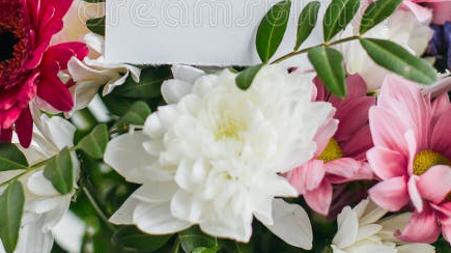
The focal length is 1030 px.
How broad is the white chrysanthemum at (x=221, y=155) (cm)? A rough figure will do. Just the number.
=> 9
